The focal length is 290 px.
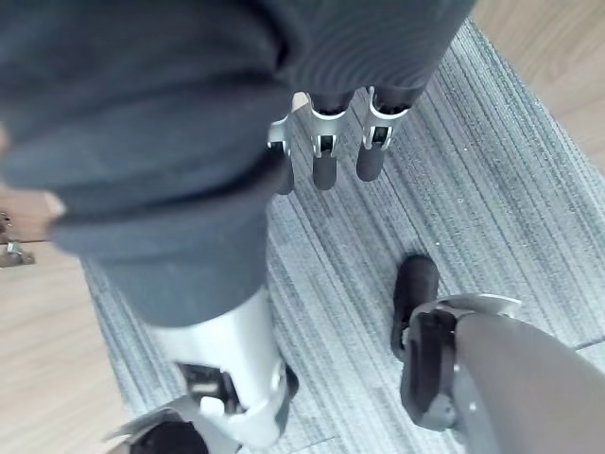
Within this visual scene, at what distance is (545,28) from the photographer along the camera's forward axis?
0.330 m

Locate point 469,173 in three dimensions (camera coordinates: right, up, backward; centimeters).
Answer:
(29.3, 10.5, -48.4)

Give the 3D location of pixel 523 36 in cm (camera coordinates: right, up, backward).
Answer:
(29.5, 25.7, -36.6)

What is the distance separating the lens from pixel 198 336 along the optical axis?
76mm

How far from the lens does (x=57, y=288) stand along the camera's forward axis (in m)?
0.549

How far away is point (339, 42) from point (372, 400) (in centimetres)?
62.7

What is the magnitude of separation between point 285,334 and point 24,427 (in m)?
0.441

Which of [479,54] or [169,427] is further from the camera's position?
[479,54]

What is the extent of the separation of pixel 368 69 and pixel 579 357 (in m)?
0.176

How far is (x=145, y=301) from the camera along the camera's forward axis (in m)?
0.069

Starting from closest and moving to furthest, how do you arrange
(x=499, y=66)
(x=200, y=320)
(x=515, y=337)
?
(x=200, y=320) → (x=515, y=337) → (x=499, y=66)

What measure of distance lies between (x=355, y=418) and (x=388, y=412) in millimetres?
65

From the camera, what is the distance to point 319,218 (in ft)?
1.802

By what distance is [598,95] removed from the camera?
1.065 feet

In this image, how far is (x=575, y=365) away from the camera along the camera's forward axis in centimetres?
13.6

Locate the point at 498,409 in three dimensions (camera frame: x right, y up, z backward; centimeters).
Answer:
(10.1, -8.5, -14.1)

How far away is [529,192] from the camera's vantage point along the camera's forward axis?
46.6 cm

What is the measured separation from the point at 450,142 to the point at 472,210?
0.396ft

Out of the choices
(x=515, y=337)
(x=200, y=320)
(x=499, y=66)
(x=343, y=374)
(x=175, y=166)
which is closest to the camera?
(x=175, y=166)

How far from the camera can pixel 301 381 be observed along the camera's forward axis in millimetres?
585

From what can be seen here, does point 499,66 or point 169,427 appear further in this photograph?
point 499,66

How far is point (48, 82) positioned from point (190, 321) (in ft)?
0.180

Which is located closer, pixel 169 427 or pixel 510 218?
pixel 169 427
